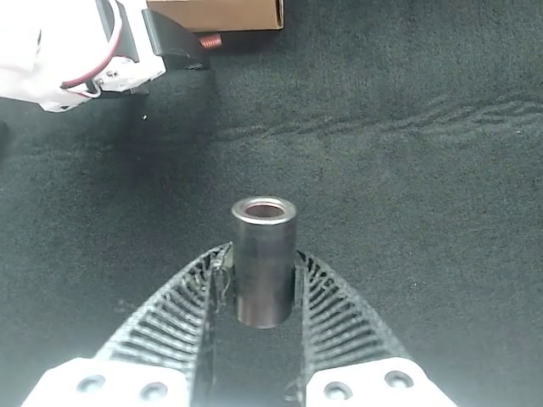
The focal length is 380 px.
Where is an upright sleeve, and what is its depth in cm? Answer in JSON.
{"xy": [264, 230], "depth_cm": 10.6}
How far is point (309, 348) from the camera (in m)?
0.087
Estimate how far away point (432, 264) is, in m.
0.250
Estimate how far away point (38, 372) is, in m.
0.266
